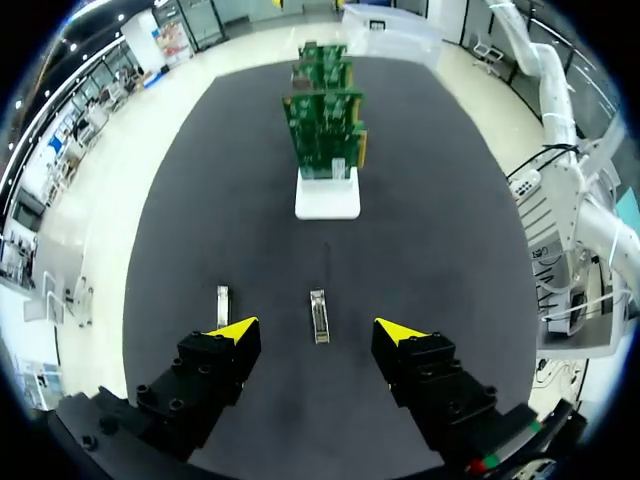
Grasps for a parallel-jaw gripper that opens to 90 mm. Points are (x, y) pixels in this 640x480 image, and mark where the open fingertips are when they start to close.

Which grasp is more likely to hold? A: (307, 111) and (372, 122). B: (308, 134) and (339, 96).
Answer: B

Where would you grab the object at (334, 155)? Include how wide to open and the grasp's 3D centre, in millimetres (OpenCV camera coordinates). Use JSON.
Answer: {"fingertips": [[278, 112], [371, 114]], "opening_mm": 79, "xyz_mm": [2, -110, 151]}

